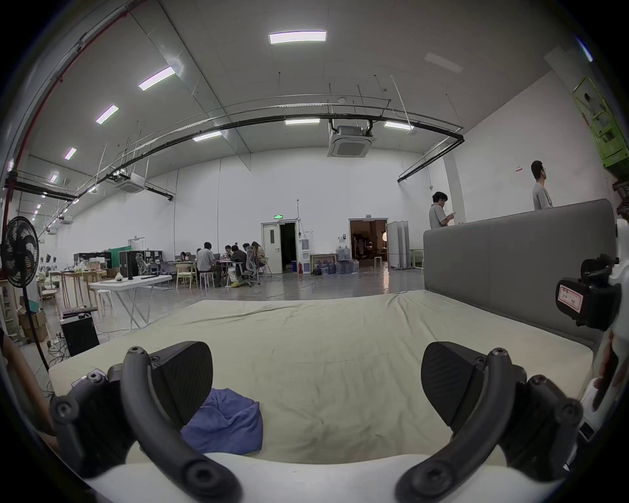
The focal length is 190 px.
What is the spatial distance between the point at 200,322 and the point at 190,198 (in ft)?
28.124

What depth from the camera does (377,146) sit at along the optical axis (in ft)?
23.884

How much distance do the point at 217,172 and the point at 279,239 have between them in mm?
4310

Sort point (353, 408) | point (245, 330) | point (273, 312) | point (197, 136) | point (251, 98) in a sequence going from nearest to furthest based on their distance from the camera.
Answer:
1. point (353, 408)
2. point (245, 330)
3. point (273, 312)
4. point (197, 136)
5. point (251, 98)

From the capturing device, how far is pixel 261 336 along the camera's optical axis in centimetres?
79.5

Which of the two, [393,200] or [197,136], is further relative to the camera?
[393,200]

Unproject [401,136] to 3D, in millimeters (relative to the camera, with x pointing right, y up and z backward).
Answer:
(3610, 4841, -6306)

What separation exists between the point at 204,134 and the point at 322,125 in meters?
4.245

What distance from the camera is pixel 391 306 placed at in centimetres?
110.8

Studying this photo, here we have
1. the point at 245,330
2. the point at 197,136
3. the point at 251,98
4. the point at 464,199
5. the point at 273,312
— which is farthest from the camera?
the point at 464,199

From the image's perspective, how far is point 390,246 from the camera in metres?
7.155

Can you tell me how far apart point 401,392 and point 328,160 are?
8.256 meters

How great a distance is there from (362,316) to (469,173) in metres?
8.398

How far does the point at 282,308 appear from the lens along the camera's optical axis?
1239mm

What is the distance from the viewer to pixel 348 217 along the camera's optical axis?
7437 mm

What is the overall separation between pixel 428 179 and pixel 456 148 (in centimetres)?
212.8

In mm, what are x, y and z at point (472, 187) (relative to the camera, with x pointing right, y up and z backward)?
(6433, 2646, -5521)

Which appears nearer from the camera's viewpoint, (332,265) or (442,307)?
(442,307)

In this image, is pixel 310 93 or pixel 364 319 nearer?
pixel 364 319

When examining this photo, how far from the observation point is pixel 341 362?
566mm

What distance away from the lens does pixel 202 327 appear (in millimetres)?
844

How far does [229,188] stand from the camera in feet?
23.836

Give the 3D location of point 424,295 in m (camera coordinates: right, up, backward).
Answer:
(0.823, -0.329, -1.225)
